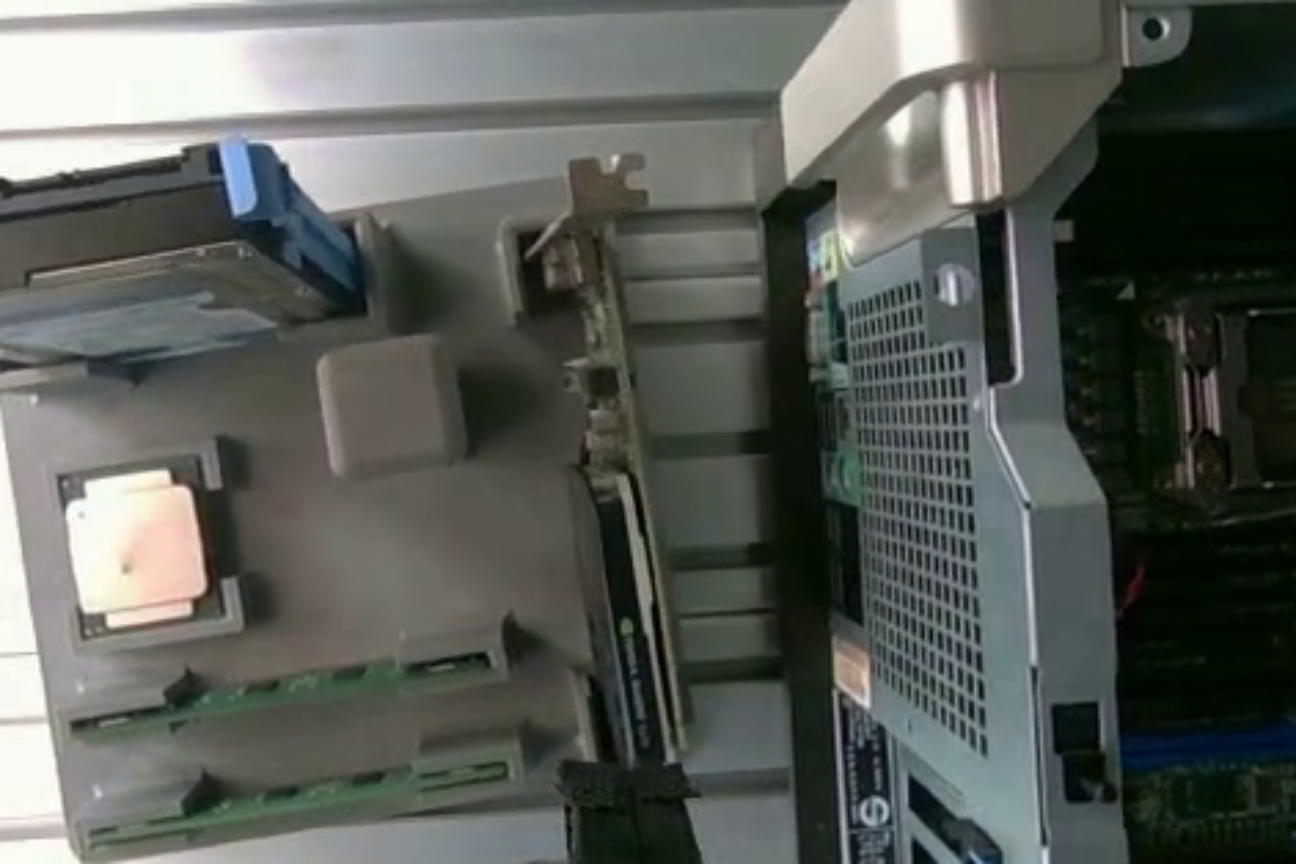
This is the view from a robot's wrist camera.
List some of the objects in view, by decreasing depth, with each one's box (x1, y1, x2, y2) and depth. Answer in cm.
1. gray plastic tray: [3, 187, 589, 858], 37.0 cm
2. CPU processor: [58, 443, 242, 649], 35.6 cm
3. green RAM stick: [72, 652, 506, 737], 35.3 cm
4. green RAM stick: [88, 746, 520, 850], 34.7 cm

